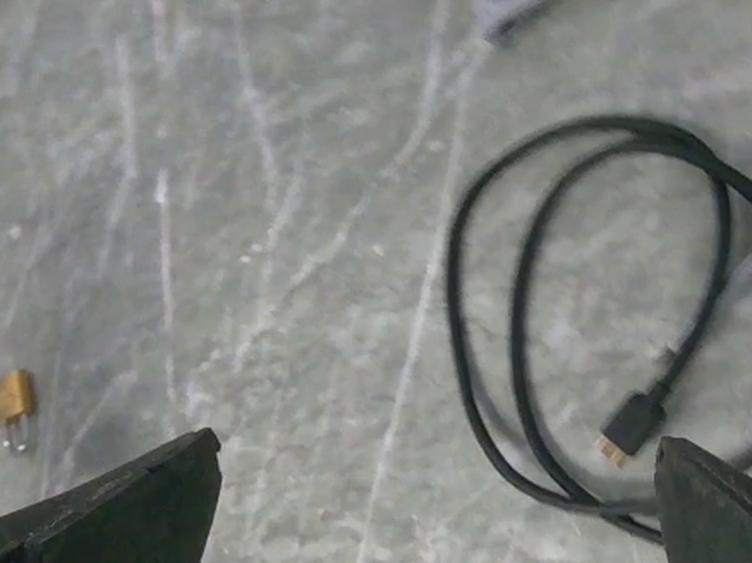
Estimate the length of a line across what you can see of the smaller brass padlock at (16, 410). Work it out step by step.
Physical size ≈ 6.0 cm
Edges: (16, 369), (16, 452)
Apparent size = 452 - 369 = 83 px
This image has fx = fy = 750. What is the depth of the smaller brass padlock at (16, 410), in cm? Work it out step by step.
Depth = focal length · physical size / apparent size = 750 · 6.0 / 83 = 54.2 cm
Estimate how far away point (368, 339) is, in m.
0.35
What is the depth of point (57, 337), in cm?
50.7
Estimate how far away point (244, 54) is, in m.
0.41
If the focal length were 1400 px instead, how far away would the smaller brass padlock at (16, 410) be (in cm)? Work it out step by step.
Depth = focal length · physical size / apparent size = 1400 · 6.0 / 83 = 101.2 cm
